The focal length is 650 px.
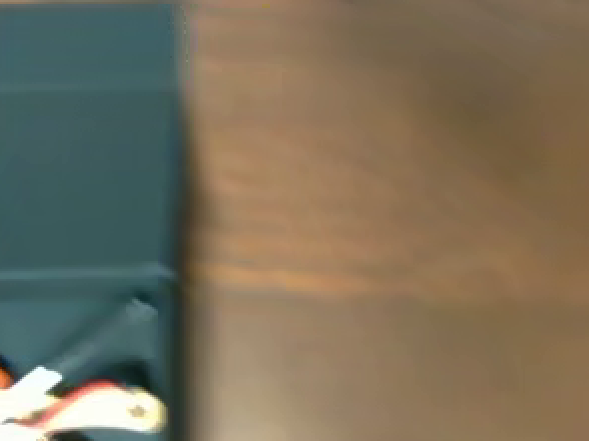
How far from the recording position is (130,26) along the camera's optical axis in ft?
1.721

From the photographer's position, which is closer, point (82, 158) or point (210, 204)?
point (82, 158)

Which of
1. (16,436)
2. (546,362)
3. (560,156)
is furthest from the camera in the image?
(560,156)

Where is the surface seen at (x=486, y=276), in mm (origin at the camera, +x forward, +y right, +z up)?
(485, 142, -42)

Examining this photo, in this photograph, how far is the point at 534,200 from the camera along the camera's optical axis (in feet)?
1.637

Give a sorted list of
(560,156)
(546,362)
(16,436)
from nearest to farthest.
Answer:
(16,436) < (546,362) < (560,156)

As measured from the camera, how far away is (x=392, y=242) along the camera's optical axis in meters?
0.489

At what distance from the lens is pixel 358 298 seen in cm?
47.9

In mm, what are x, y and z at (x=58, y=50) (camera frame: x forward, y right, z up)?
(519, -190, 137)

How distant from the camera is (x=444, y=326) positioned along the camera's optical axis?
0.476 meters

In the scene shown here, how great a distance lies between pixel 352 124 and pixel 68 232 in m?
0.228

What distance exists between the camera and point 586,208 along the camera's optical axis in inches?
19.62

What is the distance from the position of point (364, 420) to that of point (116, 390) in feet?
0.572

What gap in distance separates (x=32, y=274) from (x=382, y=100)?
289 mm

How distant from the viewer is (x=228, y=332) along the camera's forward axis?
1.548 ft

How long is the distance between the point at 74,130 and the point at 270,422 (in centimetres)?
25.7

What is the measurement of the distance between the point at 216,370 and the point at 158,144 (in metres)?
0.168

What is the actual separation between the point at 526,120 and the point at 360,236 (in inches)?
6.38

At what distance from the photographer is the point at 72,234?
1.370 feet

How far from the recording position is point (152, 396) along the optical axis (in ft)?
1.496

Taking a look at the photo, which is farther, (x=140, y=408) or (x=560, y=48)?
(x=560, y=48)

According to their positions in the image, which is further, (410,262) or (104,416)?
(410,262)

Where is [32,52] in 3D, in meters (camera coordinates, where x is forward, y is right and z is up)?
(0.518, -0.211, 0.135)
